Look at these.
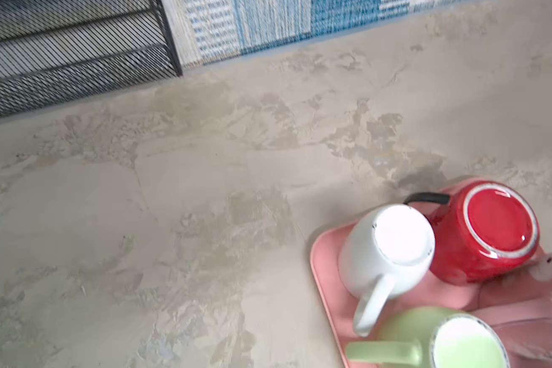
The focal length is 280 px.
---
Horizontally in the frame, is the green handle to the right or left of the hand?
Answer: right
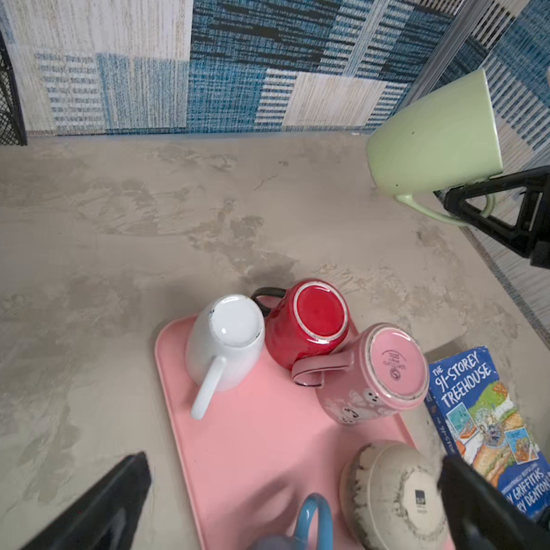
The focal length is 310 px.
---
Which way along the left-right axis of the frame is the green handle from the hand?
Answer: right
